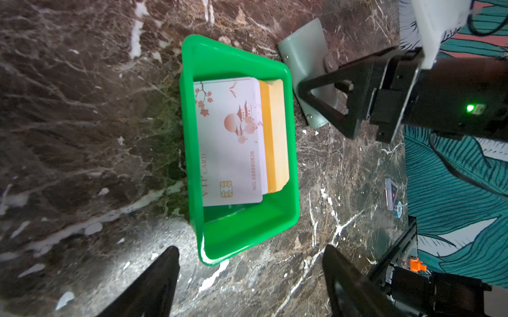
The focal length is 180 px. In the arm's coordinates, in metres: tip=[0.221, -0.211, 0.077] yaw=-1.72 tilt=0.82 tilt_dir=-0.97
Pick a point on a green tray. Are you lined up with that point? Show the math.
Green tray: at (247, 233)
Going straight down, the gripper lands at: (210, 232)
Gap right in the image ~ 0.026 m
Gap up in the image ~ -0.004 m
Image right, in the arm's axes = (cos(yaw), sin(yaw)) = (cos(-1.72), sin(-1.72)) = (-0.149, -0.989)
Image up, in the arm's axes = (-sin(yaw), cos(yaw)) = (0.989, -0.149)
Move = gap right * image right + gap up * image up = 0.026 * (-0.149, -0.989) + (-0.004) * (0.989, -0.149) = (-0.008, -0.025) m
New position = tip + move = (0.221, -0.211) + (-0.008, -0.025) = (0.213, -0.236) m
Distance to move = sqrt((-0.008)**2 + (-0.025)**2) = 0.026 m
Lined up (within 0.02 m)? 0.026 >= 0.02, so no
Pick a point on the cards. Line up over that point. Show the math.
Cards: at (231, 137)
Going straight down, the gripper lands at: (210, 232)
Gap right in the image ~ 0.013 m
Gap up in the image ~ 0.064 m
Image right, in the arm's axes = (cos(yaw), sin(yaw)) = (cos(-1.72), sin(-1.72)) = (-0.149, -0.989)
Image up, in the arm's axes = (-sin(yaw), cos(yaw)) = (0.989, -0.149)
Move = gap right * image right + gap up * image up = 0.013 * (-0.149, -0.989) + 0.064 * (0.989, -0.149) = (0.061, -0.022) m
New position = tip + move = (0.221, -0.211) + (0.061, -0.022) = (0.282, -0.233) m
Distance to move = sqrt(0.061**2 + (-0.022)**2) = 0.065 m
Lined up before the move (within 0.02 m)? 0.065 >= 0.02, so no
